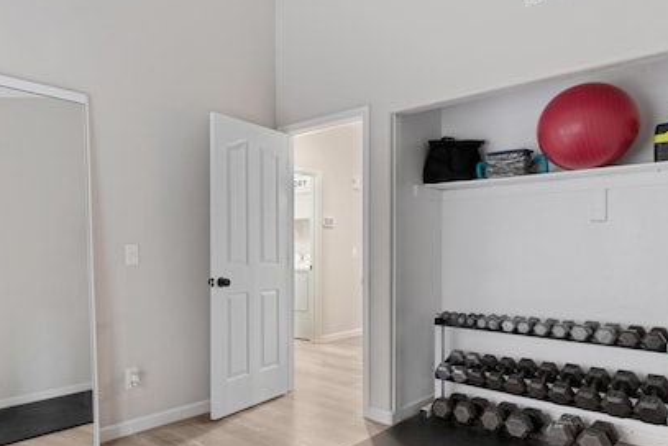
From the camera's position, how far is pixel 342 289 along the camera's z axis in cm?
696

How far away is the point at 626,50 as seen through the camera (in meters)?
2.73

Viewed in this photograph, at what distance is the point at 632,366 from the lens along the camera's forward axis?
127 inches

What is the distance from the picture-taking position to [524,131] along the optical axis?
12.1 feet

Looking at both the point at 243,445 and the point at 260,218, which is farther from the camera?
the point at 260,218

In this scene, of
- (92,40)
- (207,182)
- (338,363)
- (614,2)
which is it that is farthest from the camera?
(338,363)

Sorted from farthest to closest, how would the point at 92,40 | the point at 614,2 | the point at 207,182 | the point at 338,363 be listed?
the point at 338,363 → the point at 207,182 → the point at 92,40 → the point at 614,2

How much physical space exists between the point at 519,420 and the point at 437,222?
1.49 m

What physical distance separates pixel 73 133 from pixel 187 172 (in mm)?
845

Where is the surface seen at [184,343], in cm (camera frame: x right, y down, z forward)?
(-109, 88, 369)

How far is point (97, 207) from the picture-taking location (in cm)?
324

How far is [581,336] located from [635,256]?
23.3 inches

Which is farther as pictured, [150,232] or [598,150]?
[150,232]

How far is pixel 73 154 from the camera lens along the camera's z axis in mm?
3118

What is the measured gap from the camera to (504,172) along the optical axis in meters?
3.48

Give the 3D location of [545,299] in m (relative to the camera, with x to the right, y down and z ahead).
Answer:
(1.40, 0.51, 3.56)

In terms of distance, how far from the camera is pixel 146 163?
352 centimetres

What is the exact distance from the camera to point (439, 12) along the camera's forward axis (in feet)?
11.2

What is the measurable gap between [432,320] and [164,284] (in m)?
1.99

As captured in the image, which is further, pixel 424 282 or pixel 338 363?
pixel 338 363

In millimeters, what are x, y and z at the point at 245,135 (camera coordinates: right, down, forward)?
(-666, -647, 3882)

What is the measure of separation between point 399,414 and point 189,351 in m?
1.56

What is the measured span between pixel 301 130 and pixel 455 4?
58.0 inches
